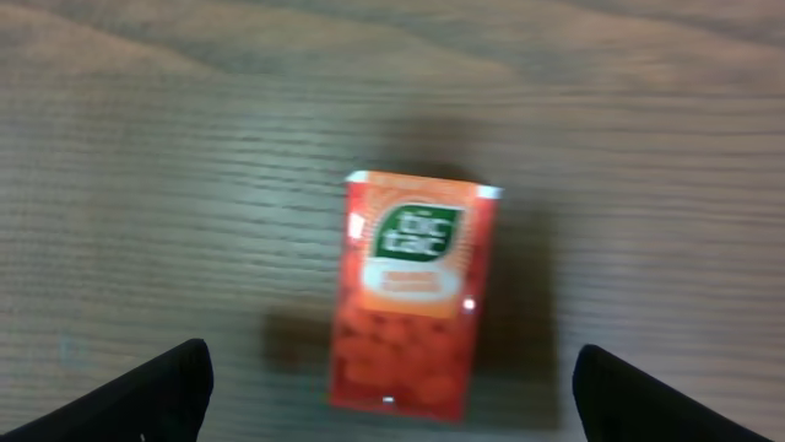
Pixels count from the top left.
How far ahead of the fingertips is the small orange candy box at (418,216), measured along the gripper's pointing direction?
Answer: approximately 17 millimeters
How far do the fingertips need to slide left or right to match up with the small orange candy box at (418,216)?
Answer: 7 millimeters right
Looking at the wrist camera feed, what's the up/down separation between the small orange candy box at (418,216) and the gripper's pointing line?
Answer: 33 millimeters up
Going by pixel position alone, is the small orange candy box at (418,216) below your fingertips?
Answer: no
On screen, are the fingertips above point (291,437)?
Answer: yes
